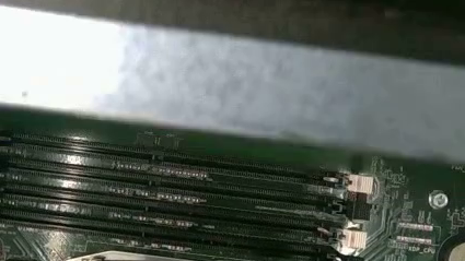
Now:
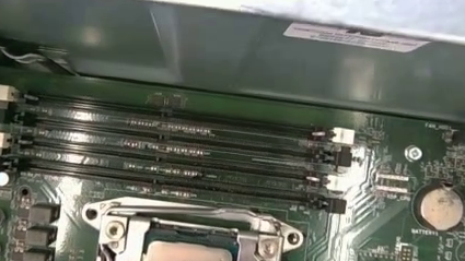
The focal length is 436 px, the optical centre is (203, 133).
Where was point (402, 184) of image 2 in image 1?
[425, 234]
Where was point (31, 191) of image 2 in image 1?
[2, 244]
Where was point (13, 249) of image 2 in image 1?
out of view
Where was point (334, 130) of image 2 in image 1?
[349, 177]
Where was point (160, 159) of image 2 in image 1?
[149, 209]
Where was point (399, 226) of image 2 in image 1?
out of view
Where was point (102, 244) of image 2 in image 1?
out of view
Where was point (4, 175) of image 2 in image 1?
out of view
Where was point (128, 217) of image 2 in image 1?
out of view
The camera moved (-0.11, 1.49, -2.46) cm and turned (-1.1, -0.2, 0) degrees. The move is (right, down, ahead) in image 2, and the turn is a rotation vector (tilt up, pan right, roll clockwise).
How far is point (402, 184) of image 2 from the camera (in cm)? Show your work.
Same point in image 1: (425, 234)
Lens distortion: small
Corrected for the turn = (425, 234) rotated by (1.1, 0.2, 0) degrees = (426, 225)
Disparity in y = 225 - 184 = 41 px
Pixels from centre = 225 - 133 = 92 px
Depth = (focal length * move down - pixels from centre * move ahead) / disparity = (436 * 1.49 - 92 * (-2.46)) / 41 = (649.64 - (-226.32)) / 41 = 875.96 / 41 = 21.4 cm
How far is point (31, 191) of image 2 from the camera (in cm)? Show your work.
Same point in image 1: (2, 244)
Lens distortion: small
Corrected for the turn = (2, 244) rotated by (1.1, 0.2, 0) degrees = (5, 235)
Disparity in y = 235 - 191 = 44 px
Pixels from centre = 235 - 133 = 102 px
Depth = (focal length * move down - pixels from centre * move ahead) / disparity = (436 * 1.49 - 102 * (-2.46)) / 44 = (649.64 - (-250.92)) / 44 = 900.56 / 44 = 20.5 cm
